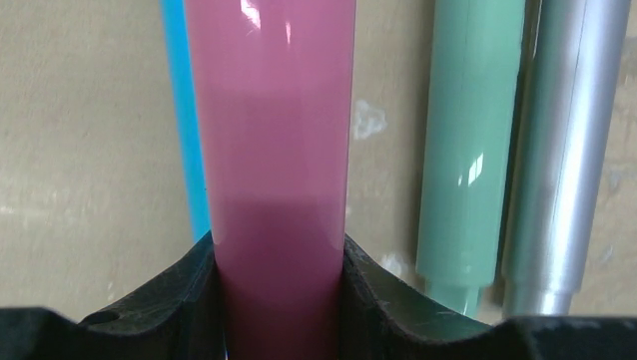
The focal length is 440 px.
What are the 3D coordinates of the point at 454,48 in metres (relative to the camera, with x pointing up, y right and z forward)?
(0.052, 0.054, 0.177)

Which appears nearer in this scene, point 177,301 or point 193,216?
point 177,301

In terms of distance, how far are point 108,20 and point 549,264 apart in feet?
0.694

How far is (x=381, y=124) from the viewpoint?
0.199 meters

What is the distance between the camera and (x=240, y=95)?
78 mm

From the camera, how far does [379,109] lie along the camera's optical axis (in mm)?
199

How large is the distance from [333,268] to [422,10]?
146 mm

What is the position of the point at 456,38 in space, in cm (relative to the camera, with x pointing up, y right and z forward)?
(5.6, 5.4, 17.6)

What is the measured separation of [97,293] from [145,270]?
0.023 metres

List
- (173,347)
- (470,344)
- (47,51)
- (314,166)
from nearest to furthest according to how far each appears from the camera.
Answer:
(470,344) < (173,347) < (314,166) < (47,51)

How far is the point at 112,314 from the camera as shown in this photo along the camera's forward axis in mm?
70

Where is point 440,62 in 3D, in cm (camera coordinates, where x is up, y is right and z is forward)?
(4.8, 5.0, 18.2)

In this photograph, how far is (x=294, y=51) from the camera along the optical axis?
0.075m

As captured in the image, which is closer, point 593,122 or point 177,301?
point 177,301

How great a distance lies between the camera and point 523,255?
188mm

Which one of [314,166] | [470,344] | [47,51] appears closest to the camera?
[470,344]

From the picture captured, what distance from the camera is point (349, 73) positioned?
8.6cm

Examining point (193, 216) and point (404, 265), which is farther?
point (404, 265)

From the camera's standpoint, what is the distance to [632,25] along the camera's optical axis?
0.216 metres

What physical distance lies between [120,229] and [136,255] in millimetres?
13

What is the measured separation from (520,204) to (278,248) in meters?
0.135

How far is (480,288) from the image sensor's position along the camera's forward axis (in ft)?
0.600

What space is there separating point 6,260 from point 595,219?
27.2 centimetres
